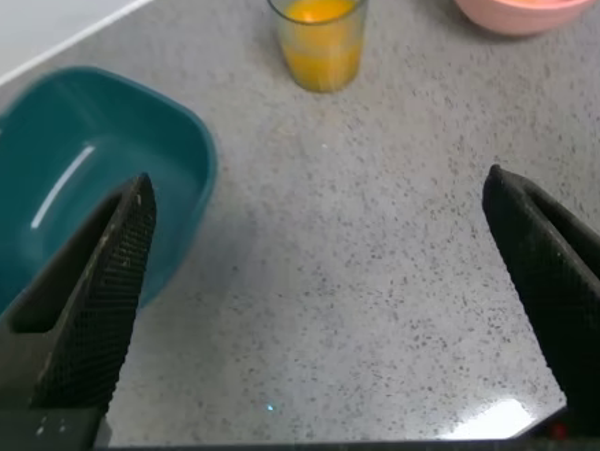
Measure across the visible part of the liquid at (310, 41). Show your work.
Actual size ≈ 7.0 cm
Opposite edges: (281, 41), (362, 41)
Size in pixels = 362 - 281 = 81 px
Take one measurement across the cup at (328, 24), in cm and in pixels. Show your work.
Actual size ≈ 7.0 cm
Opposite edges: (277, 24), (363, 24)
Size in pixels = 363 - 277 = 86 px
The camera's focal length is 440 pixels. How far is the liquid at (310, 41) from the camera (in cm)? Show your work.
Distance from the camera = focal length × actual size / size in pixels = 440 × 7.0 / 81 = 38.0 cm
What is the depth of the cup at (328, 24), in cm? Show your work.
Distance from the camera = focal length × actual size / size in pixels = 440 × 7.0 / 86 = 35.8 cm
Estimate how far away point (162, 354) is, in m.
0.380
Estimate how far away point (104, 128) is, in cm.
43.7
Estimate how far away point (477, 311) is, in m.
0.357
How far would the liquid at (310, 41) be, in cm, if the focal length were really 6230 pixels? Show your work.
Distance from the camera = focal length × actual size / size in pixels = 6230 × 7.0 / 81 = 538.4 cm
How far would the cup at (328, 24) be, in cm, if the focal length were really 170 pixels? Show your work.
Distance from the camera = focal length × actual size / size in pixels = 170 × 7.0 / 86 = 13.8 cm
